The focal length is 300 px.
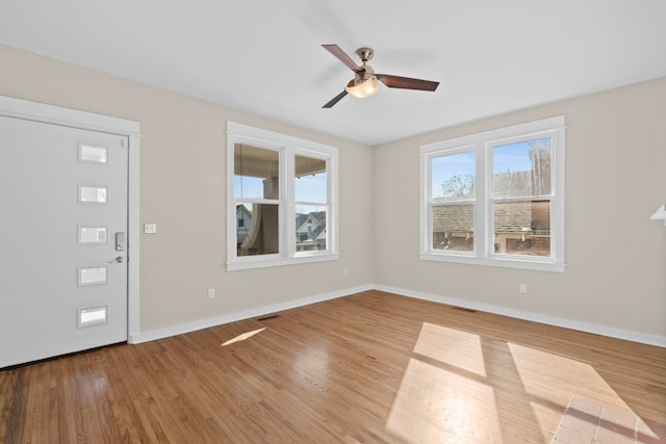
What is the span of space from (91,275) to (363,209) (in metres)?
4.13

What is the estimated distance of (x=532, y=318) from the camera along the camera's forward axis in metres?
3.95

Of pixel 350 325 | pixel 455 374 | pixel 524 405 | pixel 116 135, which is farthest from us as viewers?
pixel 350 325

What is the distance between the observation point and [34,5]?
2135mm

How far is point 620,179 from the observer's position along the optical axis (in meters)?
3.36

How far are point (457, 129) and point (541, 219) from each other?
1770mm

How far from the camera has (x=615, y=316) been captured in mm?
3381

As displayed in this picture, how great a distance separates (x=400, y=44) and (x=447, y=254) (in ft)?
10.9

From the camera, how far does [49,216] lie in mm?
2779

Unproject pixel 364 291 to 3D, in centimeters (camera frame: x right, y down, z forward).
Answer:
(59, 129, 564)

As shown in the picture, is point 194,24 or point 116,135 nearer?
point 194,24

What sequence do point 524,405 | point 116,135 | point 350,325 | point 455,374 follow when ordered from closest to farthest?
point 524,405 < point 455,374 < point 116,135 < point 350,325

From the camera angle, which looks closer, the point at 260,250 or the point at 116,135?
the point at 116,135

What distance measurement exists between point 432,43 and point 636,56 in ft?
6.30

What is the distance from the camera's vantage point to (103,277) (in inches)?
120

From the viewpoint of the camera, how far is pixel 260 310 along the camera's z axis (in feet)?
13.9

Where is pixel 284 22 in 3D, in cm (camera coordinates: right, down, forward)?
(-37, -151, 230)

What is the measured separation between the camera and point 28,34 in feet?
8.04

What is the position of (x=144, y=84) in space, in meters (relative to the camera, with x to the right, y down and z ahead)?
(-2.04, -1.49, 3.29)

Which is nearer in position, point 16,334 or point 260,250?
point 16,334

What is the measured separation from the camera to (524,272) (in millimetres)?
4031

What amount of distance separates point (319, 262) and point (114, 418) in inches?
131

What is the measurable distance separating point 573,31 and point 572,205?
2078 millimetres
